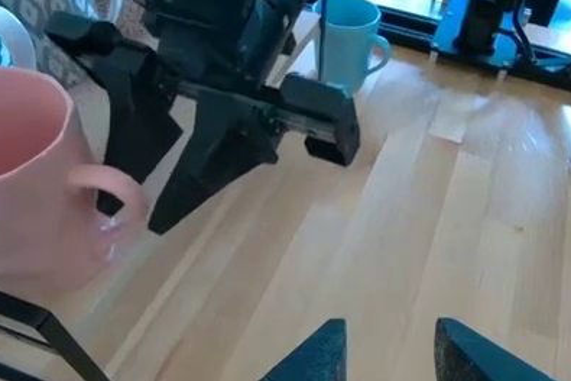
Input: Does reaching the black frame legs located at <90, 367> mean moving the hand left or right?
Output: Left.
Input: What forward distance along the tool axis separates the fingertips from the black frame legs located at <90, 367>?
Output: 14.4 centimeters.
